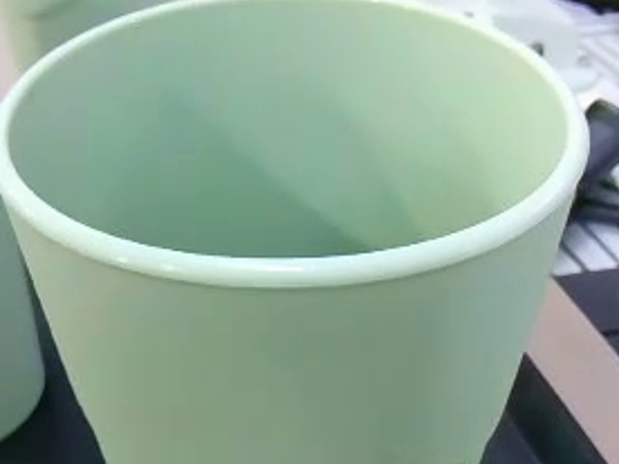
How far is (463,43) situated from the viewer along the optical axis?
0.455ft

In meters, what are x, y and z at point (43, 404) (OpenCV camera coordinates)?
(-0.093, 0.061, 0.273)

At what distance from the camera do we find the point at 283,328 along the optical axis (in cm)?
8.8

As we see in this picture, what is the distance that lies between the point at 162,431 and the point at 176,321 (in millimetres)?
24

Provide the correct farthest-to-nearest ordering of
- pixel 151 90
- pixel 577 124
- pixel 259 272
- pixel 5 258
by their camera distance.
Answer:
pixel 5 258
pixel 151 90
pixel 577 124
pixel 259 272

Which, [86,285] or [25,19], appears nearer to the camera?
[86,285]

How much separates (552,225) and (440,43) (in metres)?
0.051

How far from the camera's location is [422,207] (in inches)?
6.23

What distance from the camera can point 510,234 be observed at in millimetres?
94

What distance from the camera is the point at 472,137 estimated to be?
143mm

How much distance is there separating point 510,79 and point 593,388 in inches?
7.40

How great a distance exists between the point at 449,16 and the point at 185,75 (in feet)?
0.161

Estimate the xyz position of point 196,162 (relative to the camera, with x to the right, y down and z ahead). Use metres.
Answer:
(-0.022, -0.014, 0.156)

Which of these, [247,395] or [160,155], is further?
[160,155]

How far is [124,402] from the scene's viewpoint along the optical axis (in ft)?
0.348

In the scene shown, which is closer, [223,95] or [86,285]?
[86,285]

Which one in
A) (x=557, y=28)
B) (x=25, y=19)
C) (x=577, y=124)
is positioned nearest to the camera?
(x=577, y=124)

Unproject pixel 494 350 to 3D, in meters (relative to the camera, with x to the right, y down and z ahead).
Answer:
(0.025, 0.016, 0.108)

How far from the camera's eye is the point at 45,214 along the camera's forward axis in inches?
3.68

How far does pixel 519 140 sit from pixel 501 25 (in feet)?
2.018

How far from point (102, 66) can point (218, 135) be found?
0.029 m

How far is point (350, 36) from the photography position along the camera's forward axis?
0.489ft

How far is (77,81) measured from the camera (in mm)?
131
